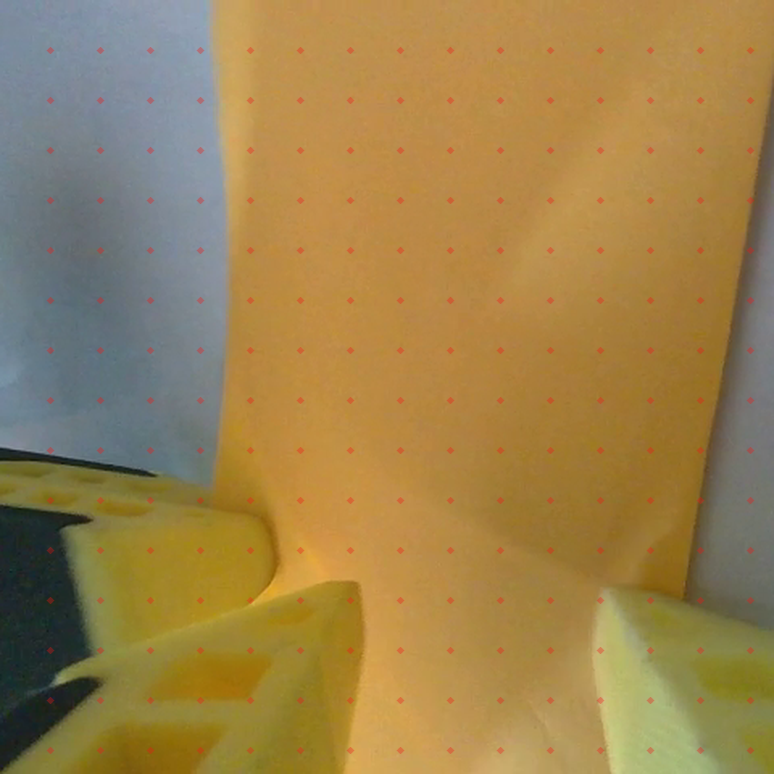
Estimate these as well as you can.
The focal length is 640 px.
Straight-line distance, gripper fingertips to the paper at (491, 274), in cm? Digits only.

5.1

